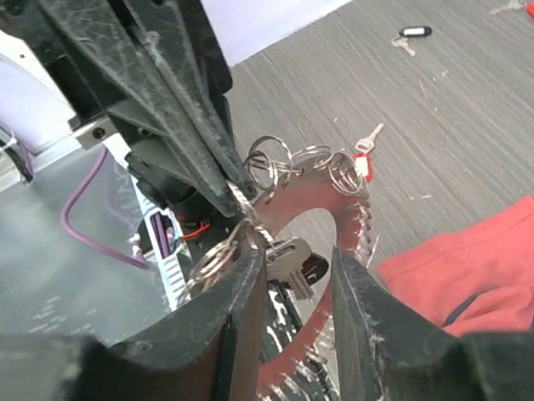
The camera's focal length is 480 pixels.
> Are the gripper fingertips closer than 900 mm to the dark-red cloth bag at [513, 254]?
yes
